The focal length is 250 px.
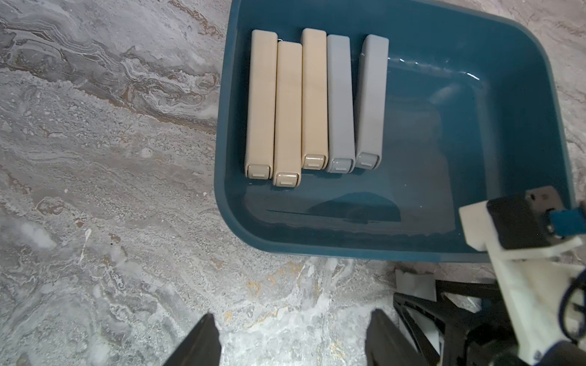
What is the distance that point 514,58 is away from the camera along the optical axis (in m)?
0.285

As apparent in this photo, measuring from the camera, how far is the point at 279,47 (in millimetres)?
258

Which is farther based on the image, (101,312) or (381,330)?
(101,312)

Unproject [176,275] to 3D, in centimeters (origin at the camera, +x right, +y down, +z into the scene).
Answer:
(-11.1, 8.1, 24.1)

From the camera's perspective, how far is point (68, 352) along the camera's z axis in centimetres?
21.8

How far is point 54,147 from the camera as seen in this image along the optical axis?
24.2 cm

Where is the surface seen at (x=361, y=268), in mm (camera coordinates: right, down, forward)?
(73, 85, 272)

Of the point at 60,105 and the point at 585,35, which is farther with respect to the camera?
the point at 585,35

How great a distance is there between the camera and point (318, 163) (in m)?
0.246

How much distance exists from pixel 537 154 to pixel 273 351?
33.5 cm

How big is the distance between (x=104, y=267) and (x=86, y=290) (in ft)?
0.072

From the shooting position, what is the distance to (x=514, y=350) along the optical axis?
6.09 inches

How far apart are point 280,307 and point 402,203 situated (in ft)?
0.552

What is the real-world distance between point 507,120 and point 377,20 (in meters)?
0.192

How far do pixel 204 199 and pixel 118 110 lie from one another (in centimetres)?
12.3

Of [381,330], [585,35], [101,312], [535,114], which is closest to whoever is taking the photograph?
[381,330]

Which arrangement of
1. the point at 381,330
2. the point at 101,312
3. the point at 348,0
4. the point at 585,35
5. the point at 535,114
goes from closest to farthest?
1. the point at 381,330
2. the point at 101,312
3. the point at 348,0
4. the point at 535,114
5. the point at 585,35

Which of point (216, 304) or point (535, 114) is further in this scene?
point (535, 114)

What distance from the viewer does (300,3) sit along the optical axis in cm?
24.8

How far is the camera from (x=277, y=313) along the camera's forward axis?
0.251 meters

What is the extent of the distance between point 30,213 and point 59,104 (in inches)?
3.96

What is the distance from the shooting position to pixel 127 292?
0.232m

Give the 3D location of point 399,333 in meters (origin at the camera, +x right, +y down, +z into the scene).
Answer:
(0.034, 0.045, 0.081)
